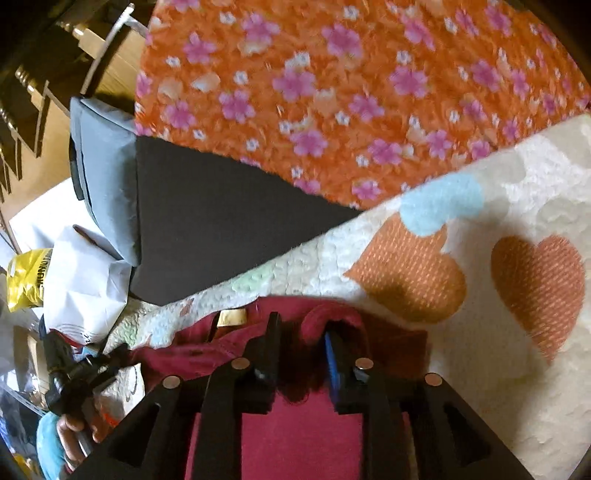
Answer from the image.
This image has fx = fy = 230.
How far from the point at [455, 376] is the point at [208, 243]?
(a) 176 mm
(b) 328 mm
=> b
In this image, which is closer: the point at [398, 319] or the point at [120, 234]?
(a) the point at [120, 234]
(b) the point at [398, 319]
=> b
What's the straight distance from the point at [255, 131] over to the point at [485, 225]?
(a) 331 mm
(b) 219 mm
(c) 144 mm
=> b
